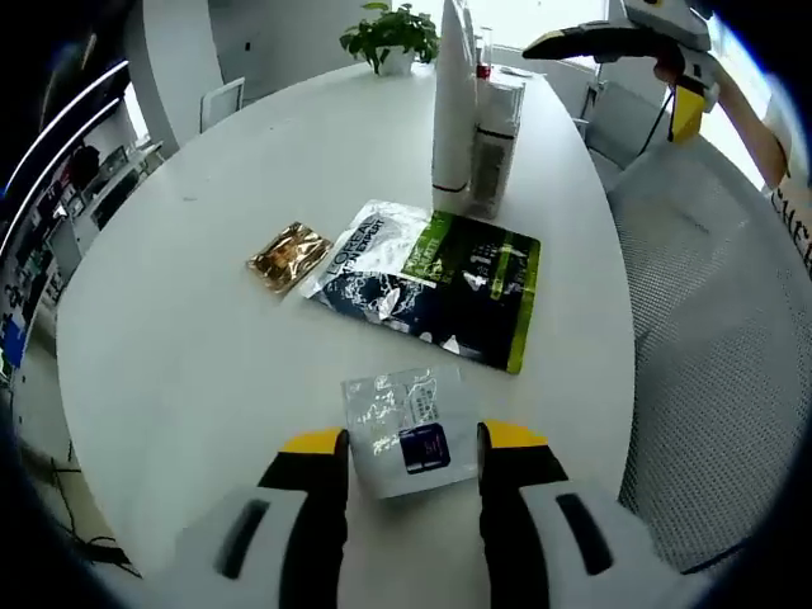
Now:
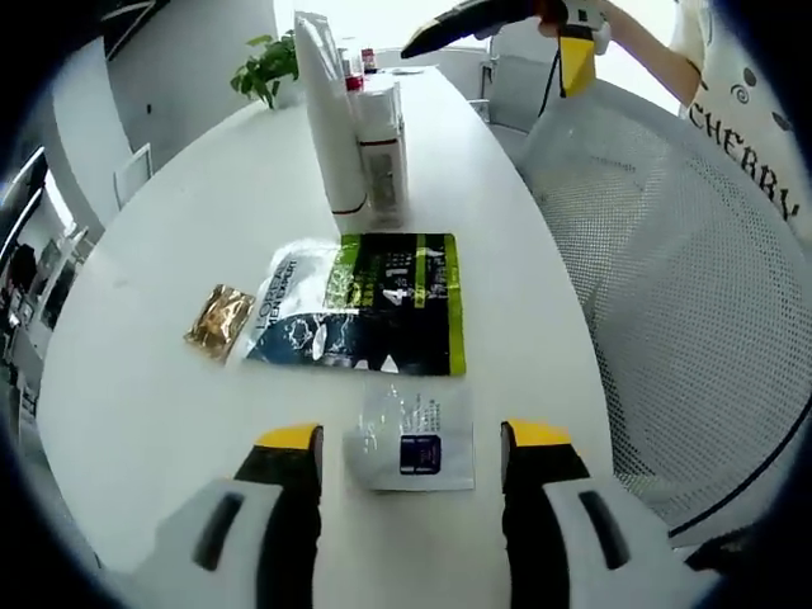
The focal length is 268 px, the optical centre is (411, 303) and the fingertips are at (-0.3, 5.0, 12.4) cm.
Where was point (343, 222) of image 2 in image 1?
[438, 198]
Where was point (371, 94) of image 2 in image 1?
[497, 87]
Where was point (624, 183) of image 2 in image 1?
[697, 243]
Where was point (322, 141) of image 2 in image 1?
[444, 117]
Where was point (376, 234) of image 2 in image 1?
[467, 218]
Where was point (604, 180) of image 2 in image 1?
[680, 235]
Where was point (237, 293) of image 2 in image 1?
[314, 235]
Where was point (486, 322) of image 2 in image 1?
[550, 332]
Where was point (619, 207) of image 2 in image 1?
[688, 264]
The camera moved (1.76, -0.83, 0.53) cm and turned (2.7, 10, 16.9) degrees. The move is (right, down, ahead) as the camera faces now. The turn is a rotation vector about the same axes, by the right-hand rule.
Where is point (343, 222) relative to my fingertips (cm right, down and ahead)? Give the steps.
Same point in image 1: (438, 198)
Lens distortion: too large to triangulate
Estimated depth ≈ 20.5 cm
Right of the camera ≈ -5.6 cm
Down from the camera ≈ -6.5 cm
From the fingertips = (right, down, depth) - fingertips = (-5.6, -6.5, 20.5) - (-0.3, 5.0, 12.4) = (-5.3, -11.5, 8.1) cm
If I closed now, would that point be between the fingertips? no
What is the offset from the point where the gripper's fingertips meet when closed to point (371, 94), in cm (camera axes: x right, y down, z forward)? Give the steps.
Same point in image 1: (497, 87)
Lens distortion: too large to triangulate
Estimated depth ≈ 13.5 cm
Right of the camera ≈ -2.7 cm
Down from the camera ≈ -13.7 cm
From the fingertips = (right, down, depth) - fingertips = (-2.7, -13.7, 13.5) - (-0.3, 5.0, 12.4) = (-2.4, -18.7, 1.1) cm
If I closed now, would that point be between the fingertips? no
